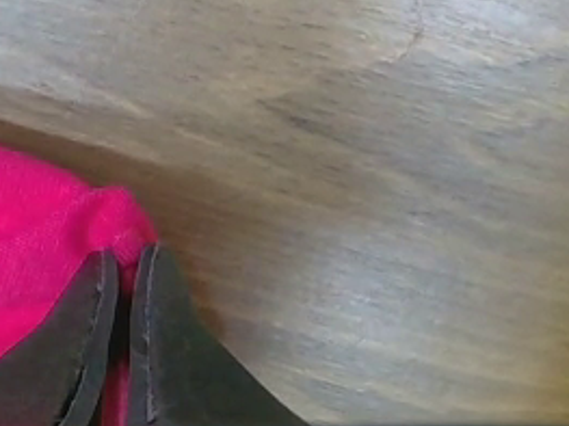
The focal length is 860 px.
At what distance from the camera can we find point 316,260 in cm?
18.2

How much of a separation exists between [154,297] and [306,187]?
6.7cm

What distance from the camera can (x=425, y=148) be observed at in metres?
0.173

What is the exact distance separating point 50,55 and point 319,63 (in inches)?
2.11

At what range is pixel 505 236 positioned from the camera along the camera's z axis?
180 mm

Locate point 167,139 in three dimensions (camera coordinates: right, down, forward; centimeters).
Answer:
(-2.4, -1.5, 17.3)

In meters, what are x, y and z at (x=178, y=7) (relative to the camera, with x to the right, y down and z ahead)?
(-0.021, -0.040, 0.164)

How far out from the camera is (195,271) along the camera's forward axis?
18.3 centimetres

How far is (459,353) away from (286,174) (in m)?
0.054

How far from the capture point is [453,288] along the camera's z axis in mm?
184

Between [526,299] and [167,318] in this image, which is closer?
[167,318]

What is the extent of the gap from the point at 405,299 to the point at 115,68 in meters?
0.077

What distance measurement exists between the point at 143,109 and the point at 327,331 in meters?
0.062

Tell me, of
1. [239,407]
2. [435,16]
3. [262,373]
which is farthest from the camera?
[262,373]

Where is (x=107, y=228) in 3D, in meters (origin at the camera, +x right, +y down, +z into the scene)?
(-0.036, 0.003, 0.170)

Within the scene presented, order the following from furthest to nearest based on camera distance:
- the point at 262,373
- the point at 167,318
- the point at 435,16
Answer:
the point at 262,373 > the point at 435,16 > the point at 167,318

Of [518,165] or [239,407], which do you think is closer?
[239,407]

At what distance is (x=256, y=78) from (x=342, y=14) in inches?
0.81

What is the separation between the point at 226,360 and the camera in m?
0.095

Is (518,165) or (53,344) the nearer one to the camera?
(53,344)

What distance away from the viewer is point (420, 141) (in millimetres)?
173

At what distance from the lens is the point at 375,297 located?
0.185m

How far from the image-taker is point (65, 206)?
0.171 metres
